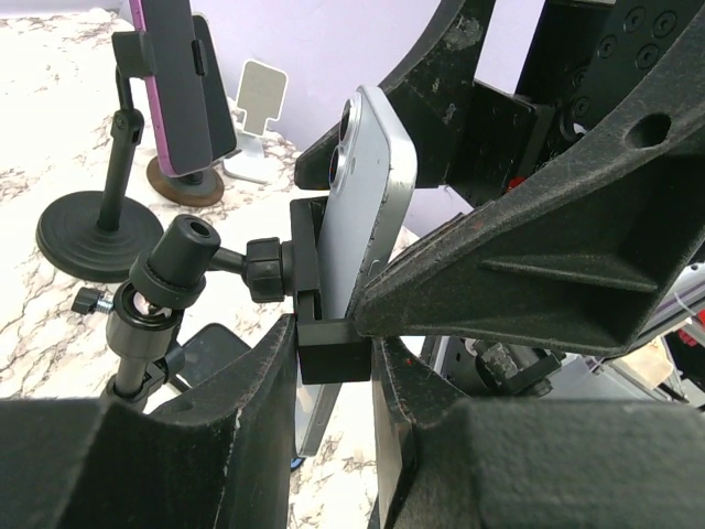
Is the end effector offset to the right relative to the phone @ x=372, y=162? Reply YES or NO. NO
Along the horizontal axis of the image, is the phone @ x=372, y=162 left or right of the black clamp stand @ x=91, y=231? right
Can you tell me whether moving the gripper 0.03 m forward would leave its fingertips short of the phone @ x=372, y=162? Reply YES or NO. NO
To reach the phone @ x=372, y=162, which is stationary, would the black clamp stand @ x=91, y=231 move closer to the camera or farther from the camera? closer
